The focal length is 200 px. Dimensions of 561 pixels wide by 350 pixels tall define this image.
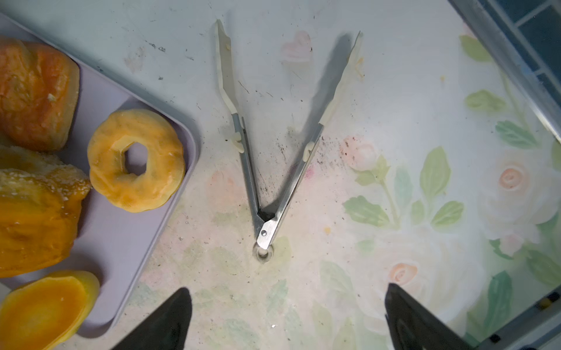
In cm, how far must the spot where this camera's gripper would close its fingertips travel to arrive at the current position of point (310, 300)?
16.0

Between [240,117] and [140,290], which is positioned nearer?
[240,117]

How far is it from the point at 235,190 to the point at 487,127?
28.8cm

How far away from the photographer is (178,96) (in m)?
0.235

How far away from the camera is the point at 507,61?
209 mm

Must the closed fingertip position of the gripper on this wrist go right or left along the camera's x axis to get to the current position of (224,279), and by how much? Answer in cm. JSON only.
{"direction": "left", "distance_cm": 7.2}

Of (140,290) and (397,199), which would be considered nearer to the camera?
(397,199)

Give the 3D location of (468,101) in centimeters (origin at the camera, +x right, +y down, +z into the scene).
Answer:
(20.1, -8.4, 21.7)

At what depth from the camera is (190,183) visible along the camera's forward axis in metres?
0.237

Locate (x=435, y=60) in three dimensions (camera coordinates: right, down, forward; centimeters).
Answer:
(16.5, -12.7, 21.8)

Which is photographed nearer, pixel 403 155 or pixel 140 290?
pixel 403 155

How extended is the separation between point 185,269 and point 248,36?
0.884 ft

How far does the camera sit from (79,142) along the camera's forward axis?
24.0cm

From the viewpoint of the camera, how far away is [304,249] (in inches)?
9.06

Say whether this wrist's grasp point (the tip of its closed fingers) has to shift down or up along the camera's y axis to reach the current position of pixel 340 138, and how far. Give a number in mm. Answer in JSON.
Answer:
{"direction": "up", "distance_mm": 98}

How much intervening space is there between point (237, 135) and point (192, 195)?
0.091 m

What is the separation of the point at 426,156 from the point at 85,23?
427 millimetres

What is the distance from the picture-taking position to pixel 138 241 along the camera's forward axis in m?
0.238

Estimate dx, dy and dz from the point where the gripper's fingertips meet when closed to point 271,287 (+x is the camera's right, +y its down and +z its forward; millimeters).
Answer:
(-15, 65, 139)

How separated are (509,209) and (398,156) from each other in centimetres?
13.2

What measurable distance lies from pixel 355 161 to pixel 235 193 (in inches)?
5.63

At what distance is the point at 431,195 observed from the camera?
0.221 m

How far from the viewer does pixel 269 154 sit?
0.231 m

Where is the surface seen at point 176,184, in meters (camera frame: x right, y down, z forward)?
(-0.119, 0.002, 0.217)

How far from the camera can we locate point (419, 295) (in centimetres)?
22.3
